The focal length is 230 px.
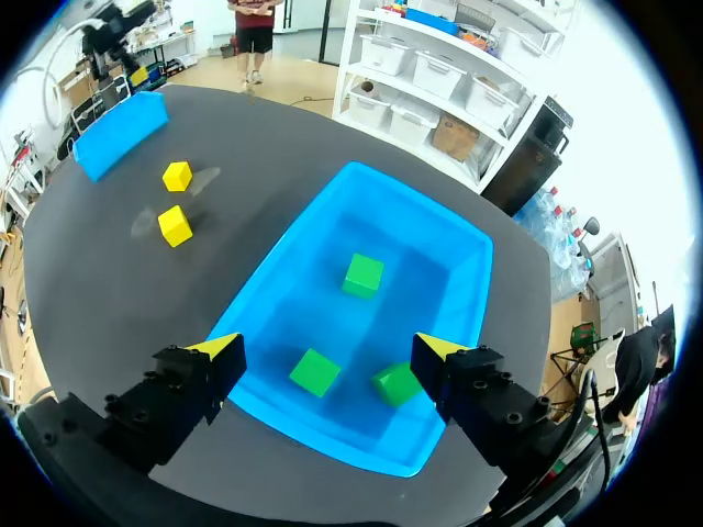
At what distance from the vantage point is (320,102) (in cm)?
179.7

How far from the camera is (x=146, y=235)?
0.743 feet

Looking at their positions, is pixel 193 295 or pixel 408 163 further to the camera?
pixel 408 163

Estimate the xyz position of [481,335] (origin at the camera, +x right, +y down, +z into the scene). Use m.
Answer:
(0.170, 0.094, 0.226)

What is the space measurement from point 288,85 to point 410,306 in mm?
2635

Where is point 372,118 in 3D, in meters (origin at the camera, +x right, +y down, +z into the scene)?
(0.229, -0.910, 1.321)

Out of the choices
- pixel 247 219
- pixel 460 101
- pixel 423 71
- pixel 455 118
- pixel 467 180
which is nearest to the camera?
pixel 247 219

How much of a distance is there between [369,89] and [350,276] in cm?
136.9

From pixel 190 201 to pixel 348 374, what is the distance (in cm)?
28.1

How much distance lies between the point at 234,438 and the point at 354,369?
5.30 inches

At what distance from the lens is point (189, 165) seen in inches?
11.39

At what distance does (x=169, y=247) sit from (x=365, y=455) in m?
0.282

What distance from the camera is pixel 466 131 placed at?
3.785 ft

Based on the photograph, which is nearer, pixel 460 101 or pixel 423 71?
pixel 423 71

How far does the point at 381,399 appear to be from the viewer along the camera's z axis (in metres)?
0.181

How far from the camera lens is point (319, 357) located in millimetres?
163

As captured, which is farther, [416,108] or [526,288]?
[416,108]

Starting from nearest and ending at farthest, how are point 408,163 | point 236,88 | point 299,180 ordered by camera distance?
point 299,180 → point 408,163 → point 236,88

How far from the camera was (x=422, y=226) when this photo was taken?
0.762 feet

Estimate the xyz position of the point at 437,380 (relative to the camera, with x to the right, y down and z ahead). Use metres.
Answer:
(0.043, 0.053, 0.082)

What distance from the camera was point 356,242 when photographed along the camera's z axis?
25.4 centimetres

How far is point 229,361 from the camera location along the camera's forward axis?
95 millimetres

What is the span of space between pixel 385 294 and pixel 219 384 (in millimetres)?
181
